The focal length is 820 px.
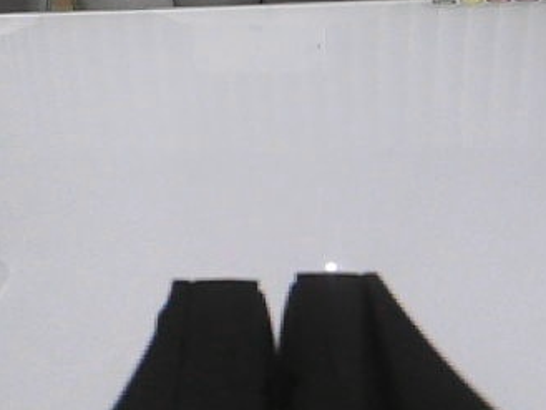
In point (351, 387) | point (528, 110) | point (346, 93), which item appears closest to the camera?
point (351, 387)

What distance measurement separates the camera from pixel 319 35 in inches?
30.24

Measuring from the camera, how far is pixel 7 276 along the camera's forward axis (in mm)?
450

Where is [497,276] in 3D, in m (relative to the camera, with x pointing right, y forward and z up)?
(0.117, 0.438, -0.037)

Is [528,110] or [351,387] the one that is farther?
[528,110]

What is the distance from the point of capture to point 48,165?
56.1cm

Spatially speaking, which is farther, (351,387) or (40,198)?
(40,198)

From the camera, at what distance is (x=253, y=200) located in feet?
1.683

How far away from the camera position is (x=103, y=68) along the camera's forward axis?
0.715 meters

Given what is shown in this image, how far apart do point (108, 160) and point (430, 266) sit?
240 millimetres

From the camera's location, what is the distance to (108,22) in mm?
824

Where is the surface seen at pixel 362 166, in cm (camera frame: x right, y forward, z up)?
(5.9, 54.3, 2.5)

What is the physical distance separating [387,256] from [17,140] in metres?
0.297

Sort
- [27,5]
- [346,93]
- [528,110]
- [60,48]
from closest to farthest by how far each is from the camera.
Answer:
[528,110], [346,93], [60,48], [27,5]

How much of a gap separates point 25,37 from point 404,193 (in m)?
0.463

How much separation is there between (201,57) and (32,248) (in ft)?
1.014

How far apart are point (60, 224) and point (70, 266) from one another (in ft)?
0.153

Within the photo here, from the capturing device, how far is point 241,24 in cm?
80.6

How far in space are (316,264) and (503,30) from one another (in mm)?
407

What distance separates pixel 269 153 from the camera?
0.564 meters

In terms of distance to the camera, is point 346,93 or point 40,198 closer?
point 40,198

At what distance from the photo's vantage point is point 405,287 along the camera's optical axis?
433 millimetres

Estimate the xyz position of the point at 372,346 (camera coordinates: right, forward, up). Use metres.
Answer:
(0.012, 0.098, -0.016)
